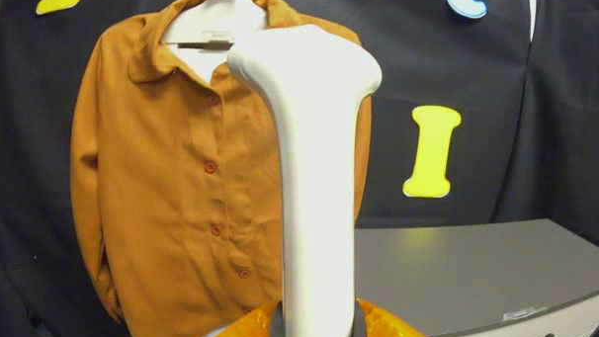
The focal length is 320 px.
1. Tell me how far into the scene the white garment steamer @ (314,192) sits, measured from the camera. Tell me briefly.
12.2 centimetres.
2. What's the as-the-crow-flies distance from the spot at (136,143) to the white garment steamer @ (314,192)? Tell me briefly.
I'd say 37.9 centimetres.
3. What's the depth to the grey cabinet @ (482,272)? Tell me briefly.
Somewhere near 41.4 centimetres.
4. Distance, the grey cabinet @ (482,272) to the orange button-up shirt @ (176,182)? Tell me briefly.
Roughly 47.6 centimetres.
5. Checking: how far is the spot at (199,251) from my camera right now? Tell me briefly.
44.1 centimetres, roughly.
6. For the spot at (520,181) and the spot at (136,143), which is farther from the camera? Tell me briefly.
The spot at (520,181) is further away.
7. Check the photo: how much farther is the spot at (561,6) than the orange button-up shirt @ (176,182)? Tell me briefly.
Something like 24.5 centimetres.
8. does the camera sit more than 190 centimetres from the spot at (419,5)
no
